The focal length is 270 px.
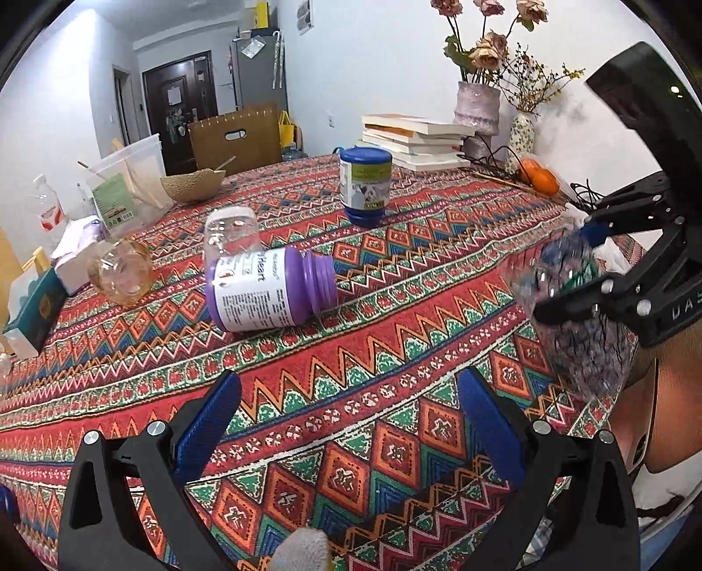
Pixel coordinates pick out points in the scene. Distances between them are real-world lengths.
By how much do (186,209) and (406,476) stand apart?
1.830 feet

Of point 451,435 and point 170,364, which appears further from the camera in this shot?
point 170,364

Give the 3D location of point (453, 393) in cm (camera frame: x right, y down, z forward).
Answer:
(7.3, 6.9, 17.0)

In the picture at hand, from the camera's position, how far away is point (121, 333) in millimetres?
217

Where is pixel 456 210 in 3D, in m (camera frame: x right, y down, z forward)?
(0.164, -0.127, 0.371)

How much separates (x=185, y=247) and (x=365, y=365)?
0.315 metres

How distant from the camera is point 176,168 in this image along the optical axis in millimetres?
3510

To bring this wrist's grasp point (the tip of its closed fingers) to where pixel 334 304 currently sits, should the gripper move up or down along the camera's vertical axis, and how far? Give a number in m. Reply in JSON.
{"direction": "up", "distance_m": 0.028}

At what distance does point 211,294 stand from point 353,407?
128mm

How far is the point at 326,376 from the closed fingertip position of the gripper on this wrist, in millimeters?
64

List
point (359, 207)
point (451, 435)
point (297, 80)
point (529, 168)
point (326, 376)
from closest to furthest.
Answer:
point (451, 435)
point (326, 376)
point (359, 207)
point (529, 168)
point (297, 80)

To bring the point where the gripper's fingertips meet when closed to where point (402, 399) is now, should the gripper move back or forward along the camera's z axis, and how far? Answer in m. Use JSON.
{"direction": "forward", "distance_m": 0.041}

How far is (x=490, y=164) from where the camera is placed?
0.588 meters

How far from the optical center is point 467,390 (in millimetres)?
102

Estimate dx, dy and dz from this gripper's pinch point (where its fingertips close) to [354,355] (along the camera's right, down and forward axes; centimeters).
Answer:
(0.5, 1.1, 7.0)

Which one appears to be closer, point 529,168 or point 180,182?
point 180,182

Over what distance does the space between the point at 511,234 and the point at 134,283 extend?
0.500m

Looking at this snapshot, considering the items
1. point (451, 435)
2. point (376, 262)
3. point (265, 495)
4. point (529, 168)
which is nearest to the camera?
point (265, 495)

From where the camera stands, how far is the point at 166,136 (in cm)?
309.0

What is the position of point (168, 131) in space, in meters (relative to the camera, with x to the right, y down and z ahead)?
(-2.922, -2.658, 3.060)

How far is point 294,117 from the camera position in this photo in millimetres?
2354

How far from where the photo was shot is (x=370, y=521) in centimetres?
11.1

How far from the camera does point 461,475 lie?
0.126 m

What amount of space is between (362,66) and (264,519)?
67.48 inches

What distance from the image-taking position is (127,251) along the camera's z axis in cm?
22.8

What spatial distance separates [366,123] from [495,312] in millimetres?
646

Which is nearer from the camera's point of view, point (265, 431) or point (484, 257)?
point (265, 431)
